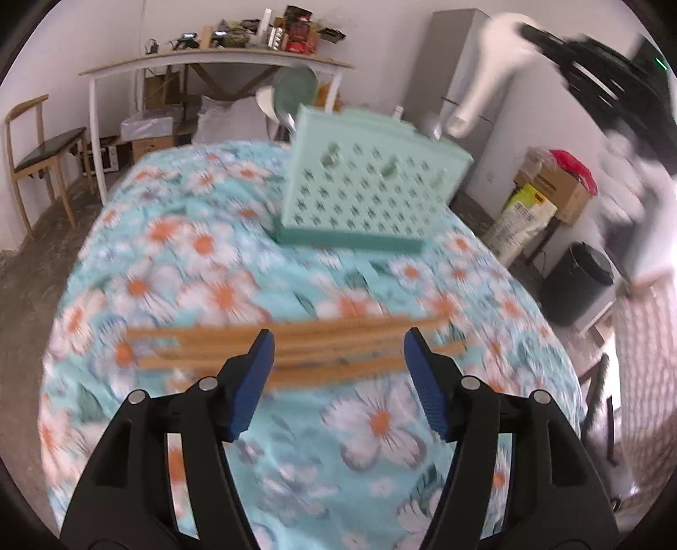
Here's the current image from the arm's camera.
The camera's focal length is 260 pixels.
<question>Given 0.2 meters, is the spot at <246, 395> nearer the camera than that? Return a boolean.</question>
<answer>true</answer>
<question>Check whether the distance from the camera to the spot at <557, 301> is below 0.44 meters. Return a boolean.</question>
<answer>false</answer>
<question>depth from camera for the spot at <439, 210>
Report lengths in metres. Just the number.</question>
<answer>0.280</answer>
<question>Does the camera see the spot at <251, 295> at a greater distance than the spot at <340, 474>? Return a boolean.</question>
<answer>true</answer>
